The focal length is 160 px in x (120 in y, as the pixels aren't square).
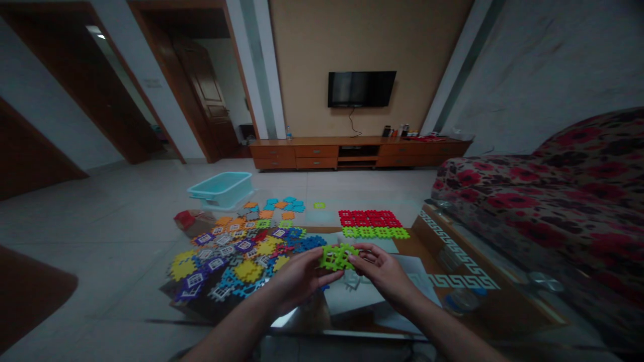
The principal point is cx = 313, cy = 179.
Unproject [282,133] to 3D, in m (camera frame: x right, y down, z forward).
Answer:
(-0.412, -0.828, 2.090)

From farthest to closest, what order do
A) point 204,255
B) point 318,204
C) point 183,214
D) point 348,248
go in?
point 183,214
point 318,204
point 204,255
point 348,248

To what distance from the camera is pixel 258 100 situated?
177.0 centimetres

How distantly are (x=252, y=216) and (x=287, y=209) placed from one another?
15.0 centimetres

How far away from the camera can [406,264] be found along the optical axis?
71.5 centimetres

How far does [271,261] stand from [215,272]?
0.153 metres

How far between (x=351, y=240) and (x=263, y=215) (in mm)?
364

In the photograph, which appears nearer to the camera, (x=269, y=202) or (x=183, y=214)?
(x=269, y=202)

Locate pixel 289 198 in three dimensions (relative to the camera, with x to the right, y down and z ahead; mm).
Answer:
(-122, 120, 787)

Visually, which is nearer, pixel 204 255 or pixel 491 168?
pixel 204 255

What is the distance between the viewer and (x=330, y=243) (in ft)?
1.723

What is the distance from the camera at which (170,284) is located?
54.7 centimetres

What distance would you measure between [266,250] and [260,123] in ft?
6.673

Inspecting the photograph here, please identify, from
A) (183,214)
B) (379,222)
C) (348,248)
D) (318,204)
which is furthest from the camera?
(183,214)

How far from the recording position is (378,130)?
6.847 feet

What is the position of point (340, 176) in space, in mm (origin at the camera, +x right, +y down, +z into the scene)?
(338, -69, 1958)

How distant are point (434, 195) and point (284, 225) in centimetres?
127.9

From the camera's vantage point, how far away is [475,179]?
91.2 cm

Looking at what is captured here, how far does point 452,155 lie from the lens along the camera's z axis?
1.819 meters

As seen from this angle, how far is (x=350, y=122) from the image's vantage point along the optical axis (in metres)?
1.958

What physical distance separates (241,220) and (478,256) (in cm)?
87.8

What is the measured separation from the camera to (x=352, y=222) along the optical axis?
23.49 inches

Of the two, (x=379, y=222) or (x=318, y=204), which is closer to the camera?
(x=379, y=222)
